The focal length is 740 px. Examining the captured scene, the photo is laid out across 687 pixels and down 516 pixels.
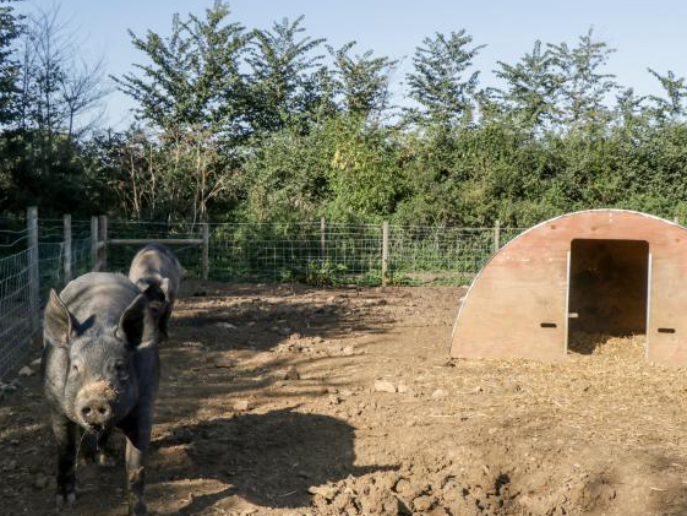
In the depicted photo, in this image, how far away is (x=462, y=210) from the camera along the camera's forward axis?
18.0 metres

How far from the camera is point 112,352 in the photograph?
3.61 m

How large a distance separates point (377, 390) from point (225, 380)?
4.76 ft

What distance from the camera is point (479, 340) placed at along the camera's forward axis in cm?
793

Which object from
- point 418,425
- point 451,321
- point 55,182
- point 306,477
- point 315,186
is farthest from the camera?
point 315,186

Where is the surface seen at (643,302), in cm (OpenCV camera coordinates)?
(382, 56, 937)

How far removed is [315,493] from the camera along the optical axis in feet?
14.1

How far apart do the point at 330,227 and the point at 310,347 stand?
26.1ft

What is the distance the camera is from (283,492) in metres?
4.34

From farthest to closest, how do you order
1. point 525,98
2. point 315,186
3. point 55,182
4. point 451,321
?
point 525,98 → point 315,186 → point 55,182 → point 451,321

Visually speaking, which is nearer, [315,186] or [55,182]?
[55,182]

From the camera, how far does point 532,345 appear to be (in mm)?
7872

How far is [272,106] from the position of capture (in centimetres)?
2469

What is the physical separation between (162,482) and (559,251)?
4976 mm

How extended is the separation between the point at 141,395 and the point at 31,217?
497 centimetres

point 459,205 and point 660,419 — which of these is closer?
point 660,419

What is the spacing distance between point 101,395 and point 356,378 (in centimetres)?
390

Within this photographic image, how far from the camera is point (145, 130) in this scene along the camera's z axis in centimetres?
1981

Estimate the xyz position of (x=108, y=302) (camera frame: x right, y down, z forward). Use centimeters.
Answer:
(-131, 25, 414)

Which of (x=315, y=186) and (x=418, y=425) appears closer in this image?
(x=418, y=425)

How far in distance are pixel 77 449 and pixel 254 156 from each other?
17.3 metres

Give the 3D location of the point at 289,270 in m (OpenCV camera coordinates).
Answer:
(-1.14, 0.26, 15.64)

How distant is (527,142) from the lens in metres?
19.5
